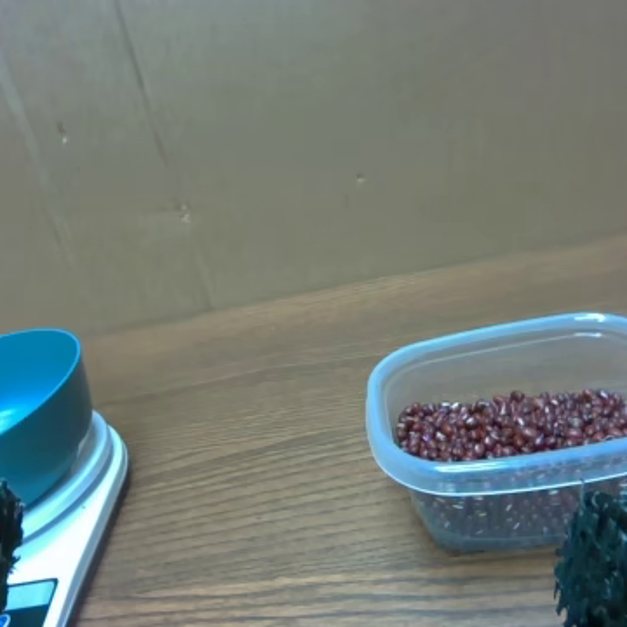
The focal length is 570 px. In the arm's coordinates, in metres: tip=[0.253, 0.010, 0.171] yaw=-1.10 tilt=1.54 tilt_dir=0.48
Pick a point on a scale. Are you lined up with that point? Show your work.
Scale: pixel (68, 516)
Going straight down, the gripper lands: below the image
Gap right in the image ≈ -0.186 m
Gap up in the image ≈ 0.188 m
Image right, in the arm's axes = (cos(yaw), sin(yaw)) = (cos(-1.10), sin(-1.10)) = (0.454, -0.891)
Image up, in the arm's axes = (-sin(yaw), cos(yaw)) = (0.891, 0.454)
Move = gap right × image right + gap up × image up = -0.186 × (0.454, -0.891) + 0.188 × (0.891, 0.454) = (0.083, 0.251) m
New position = tip + move = (0.253, 0.010) + (0.083, 0.251) = (0.336, 0.261) m
Distance to move = √(0.083² + 0.251²) = 0.264 m
Lined up (within 0.02 m)? 0.264 ≥ 0.02, so no
